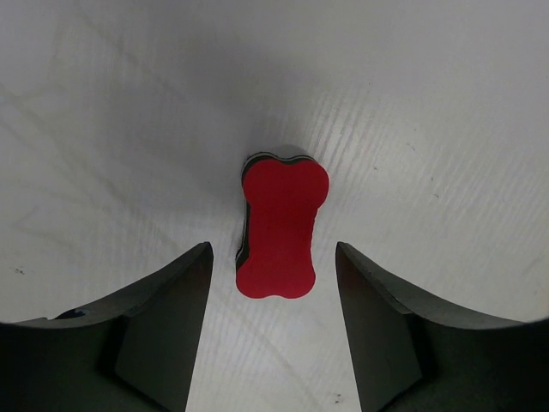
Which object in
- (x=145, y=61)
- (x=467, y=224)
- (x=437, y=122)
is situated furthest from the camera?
(x=467, y=224)

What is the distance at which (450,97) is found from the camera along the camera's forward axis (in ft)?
0.51

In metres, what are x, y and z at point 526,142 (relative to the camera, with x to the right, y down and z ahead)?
(0.127, -0.035, 0.168)

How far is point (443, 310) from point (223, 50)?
12.6 cm

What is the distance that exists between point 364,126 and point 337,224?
0.167 feet

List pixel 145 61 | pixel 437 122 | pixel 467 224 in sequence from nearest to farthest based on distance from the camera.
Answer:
pixel 145 61
pixel 437 122
pixel 467 224

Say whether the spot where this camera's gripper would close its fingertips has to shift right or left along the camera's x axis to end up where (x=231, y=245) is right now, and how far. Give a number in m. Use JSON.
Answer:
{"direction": "left", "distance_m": 0.022}

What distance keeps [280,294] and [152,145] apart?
94mm

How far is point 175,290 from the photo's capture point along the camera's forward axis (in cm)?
9.7

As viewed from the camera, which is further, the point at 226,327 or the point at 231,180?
the point at 226,327

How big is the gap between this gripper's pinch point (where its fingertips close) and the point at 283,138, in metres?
0.05

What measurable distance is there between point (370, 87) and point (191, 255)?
10.7 cm

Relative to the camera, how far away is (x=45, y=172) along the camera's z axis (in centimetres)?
15.3

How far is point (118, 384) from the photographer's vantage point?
0.07 meters

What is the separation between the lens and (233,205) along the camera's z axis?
0.548 feet

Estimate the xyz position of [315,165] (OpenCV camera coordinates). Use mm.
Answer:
(17, -20, 146)

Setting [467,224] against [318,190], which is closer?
[318,190]

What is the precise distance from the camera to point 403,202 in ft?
0.57

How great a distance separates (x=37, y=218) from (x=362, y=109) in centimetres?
16.3

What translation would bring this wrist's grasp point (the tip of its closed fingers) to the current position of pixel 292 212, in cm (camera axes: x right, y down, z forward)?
(0.9, -1.7, 0.2)

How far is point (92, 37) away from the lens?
13.5 centimetres

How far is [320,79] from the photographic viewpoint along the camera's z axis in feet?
0.49

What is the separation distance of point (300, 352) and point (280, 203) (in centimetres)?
10.8

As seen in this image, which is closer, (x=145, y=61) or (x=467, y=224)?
(x=145, y=61)

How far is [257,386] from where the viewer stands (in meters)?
0.21

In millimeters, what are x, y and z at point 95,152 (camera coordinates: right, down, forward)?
(-82, -27, 152)

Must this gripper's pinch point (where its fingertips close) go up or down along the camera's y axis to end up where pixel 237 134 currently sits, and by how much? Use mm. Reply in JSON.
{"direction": "up", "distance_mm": 52}
